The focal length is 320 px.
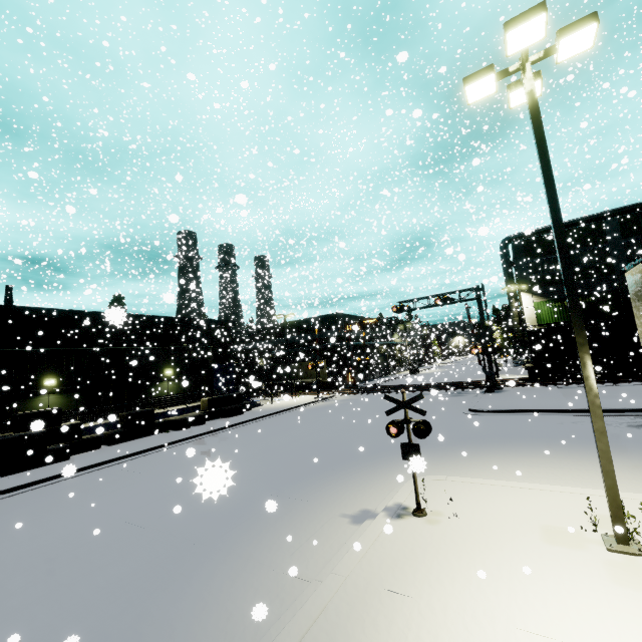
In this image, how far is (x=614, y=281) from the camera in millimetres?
31422

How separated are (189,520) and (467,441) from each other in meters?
11.4

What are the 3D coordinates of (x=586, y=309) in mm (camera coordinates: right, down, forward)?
(26812, -1166, 32438)

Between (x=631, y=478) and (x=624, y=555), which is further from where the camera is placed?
(x=631, y=478)

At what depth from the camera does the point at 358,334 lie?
53.7 meters

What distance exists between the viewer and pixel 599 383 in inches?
981

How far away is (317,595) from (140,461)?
14.8 m

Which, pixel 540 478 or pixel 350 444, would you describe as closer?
pixel 540 478

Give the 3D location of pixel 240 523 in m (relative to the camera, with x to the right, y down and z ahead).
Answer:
(-2.21, 5.54, 8.80)

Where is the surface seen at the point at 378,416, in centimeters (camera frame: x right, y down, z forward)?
(399, 663, 2220)

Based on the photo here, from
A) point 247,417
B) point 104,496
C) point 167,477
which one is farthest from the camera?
point 247,417

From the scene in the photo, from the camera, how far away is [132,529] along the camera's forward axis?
9.12 metres

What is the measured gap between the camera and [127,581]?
22.1 ft

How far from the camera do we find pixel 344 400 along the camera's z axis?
3275cm

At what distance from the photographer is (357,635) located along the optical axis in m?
4.52

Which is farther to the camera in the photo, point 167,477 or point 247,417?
point 247,417

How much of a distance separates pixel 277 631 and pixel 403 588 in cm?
212

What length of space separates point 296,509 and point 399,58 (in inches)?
404

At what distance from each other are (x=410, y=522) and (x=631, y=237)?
38573 millimetres

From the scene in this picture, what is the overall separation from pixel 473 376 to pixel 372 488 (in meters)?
39.3

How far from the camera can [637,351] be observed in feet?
87.1

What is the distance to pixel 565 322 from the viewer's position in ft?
96.7

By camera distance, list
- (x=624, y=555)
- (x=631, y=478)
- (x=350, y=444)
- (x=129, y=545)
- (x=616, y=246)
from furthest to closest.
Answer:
(x=616, y=246), (x=350, y=444), (x=631, y=478), (x=129, y=545), (x=624, y=555)
